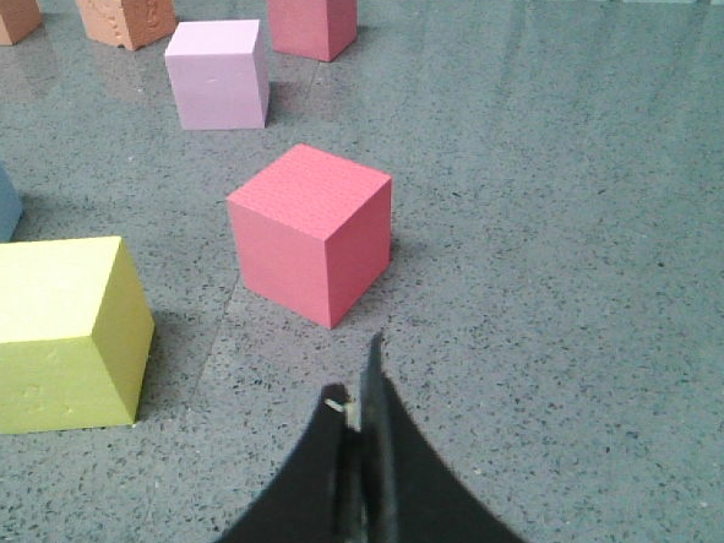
The additional distance from the camera to the spot at pixel <268, 64>, beyond the spot at pixel <600, 357>, is 244 mm.
The spot at pixel <192, 419> and the spot at pixel <600, 357> sit about 196 mm from each other.
A string stretched from the spot at pixel <441, 488> to the spot at pixel <33, 244> would measure 251 mm.
